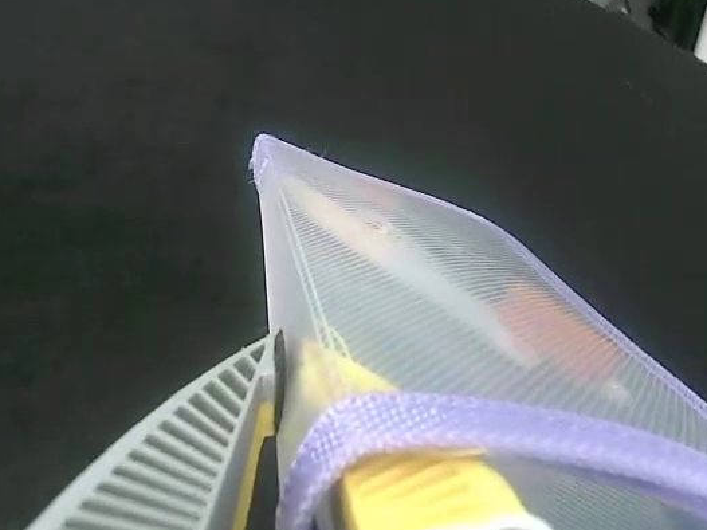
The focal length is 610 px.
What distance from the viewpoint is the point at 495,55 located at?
1.106 ft

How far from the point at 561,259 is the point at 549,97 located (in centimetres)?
9.1

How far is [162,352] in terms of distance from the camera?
275 mm

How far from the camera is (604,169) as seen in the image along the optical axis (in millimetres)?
337

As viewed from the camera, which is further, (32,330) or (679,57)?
(679,57)

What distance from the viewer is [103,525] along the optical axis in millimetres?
80

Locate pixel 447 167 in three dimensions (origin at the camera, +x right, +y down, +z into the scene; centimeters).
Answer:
(4.9, -5.1, 32.0)

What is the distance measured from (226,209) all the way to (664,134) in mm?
248

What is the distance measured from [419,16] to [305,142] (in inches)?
3.86

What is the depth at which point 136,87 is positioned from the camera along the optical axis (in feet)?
0.97

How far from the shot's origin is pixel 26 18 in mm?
292

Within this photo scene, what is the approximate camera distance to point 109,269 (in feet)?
0.91

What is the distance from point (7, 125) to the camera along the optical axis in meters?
0.28

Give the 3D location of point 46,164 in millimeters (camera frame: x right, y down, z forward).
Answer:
(-141, -46, 280)

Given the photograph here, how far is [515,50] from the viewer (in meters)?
0.34

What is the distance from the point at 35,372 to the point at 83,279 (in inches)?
1.74

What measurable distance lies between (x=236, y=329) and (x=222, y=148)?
0.292ft

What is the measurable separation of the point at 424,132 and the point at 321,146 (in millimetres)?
56

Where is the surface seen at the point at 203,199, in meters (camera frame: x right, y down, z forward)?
(-0.072, -0.032, 0.292)
